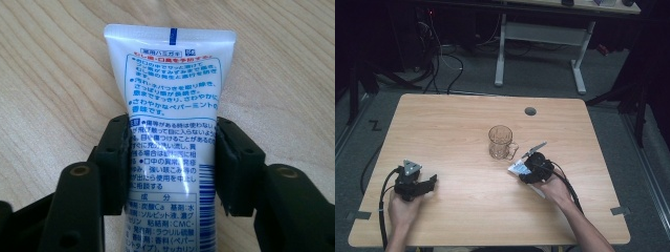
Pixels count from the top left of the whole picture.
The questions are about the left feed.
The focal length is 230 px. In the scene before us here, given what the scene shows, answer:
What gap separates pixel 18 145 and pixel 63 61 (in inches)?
1.95

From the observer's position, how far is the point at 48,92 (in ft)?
0.377

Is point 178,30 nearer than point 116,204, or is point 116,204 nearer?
point 116,204

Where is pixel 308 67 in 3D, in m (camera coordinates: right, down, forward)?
(0.074, -0.031, 0.125)

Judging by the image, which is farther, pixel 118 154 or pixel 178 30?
pixel 178 30

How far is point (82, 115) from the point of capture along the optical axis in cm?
11.4

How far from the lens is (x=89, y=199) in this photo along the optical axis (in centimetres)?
5.6

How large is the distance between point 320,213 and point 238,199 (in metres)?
0.025

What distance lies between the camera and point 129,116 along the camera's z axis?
0.288 feet

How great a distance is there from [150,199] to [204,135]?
3.0cm

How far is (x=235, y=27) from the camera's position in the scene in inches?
4.97

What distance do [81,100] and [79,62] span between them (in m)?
0.021

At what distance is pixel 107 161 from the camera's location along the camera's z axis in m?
0.069

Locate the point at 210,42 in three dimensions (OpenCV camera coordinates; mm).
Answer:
(18, -35, 98)

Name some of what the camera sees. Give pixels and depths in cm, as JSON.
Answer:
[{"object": "white toothpaste tube", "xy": [173, 83], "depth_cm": 9.0}]

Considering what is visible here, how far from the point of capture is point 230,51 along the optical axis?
99mm

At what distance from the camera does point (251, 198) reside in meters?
0.077

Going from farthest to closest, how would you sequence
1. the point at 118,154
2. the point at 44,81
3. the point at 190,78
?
1. the point at 44,81
2. the point at 190,78
3. the point at 118,154
